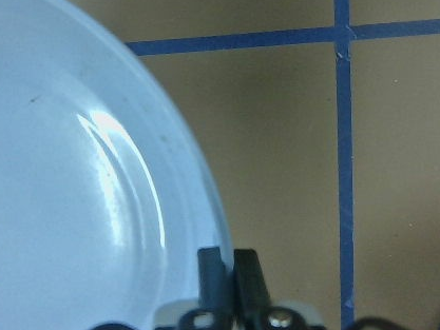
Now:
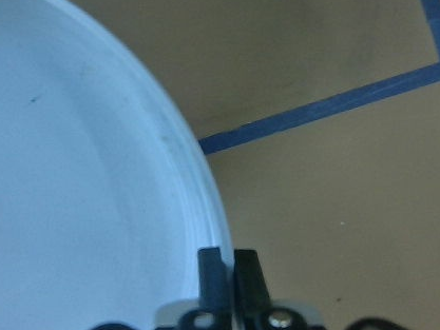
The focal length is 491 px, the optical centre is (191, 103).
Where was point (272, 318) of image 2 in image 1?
on the gripper
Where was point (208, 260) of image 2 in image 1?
on the gripper
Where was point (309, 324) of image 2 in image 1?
on the gripper
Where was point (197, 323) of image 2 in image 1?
on the gripper
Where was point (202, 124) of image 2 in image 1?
out of view
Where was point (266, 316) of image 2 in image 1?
on the gripper
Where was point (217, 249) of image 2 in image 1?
on the gripper
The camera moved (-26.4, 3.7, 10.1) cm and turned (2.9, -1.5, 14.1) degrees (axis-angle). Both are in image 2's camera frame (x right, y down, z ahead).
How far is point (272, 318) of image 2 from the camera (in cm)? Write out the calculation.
In image 1: it moves with the camera, so can't triangulate
Estimated depth ≈ 11.3 cm
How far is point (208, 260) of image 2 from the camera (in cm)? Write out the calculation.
In image 1: it moves with the camera, so can't triangulate
Estimated depth ≈ 14.8 cm
